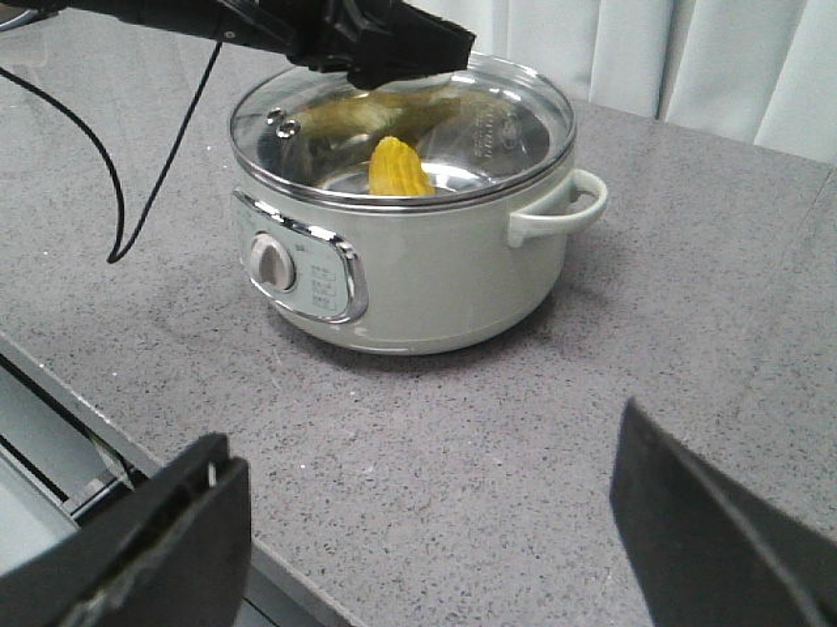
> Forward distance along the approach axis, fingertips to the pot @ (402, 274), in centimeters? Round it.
27 cm or so.
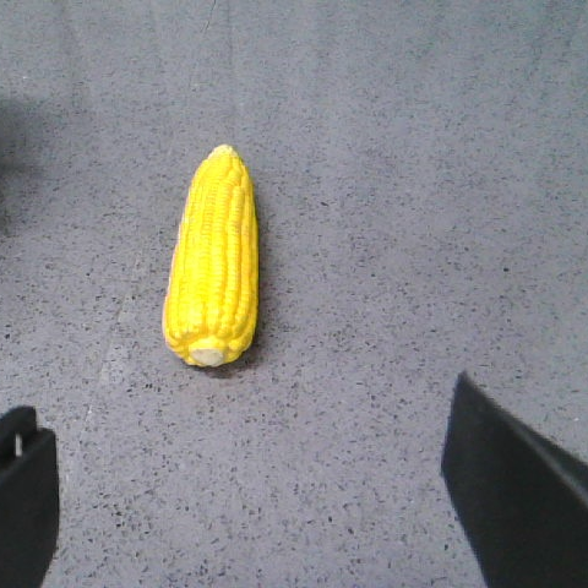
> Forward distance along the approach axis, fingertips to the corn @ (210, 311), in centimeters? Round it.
19 cm or so.
